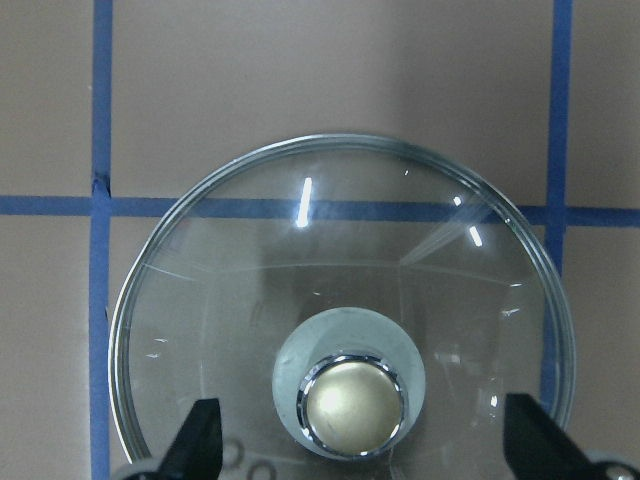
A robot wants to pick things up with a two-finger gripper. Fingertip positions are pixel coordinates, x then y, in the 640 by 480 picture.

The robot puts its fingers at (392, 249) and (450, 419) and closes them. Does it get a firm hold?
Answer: No

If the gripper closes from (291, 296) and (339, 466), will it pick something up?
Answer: Yes

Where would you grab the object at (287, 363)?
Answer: [[258, 403], [433, 361]]

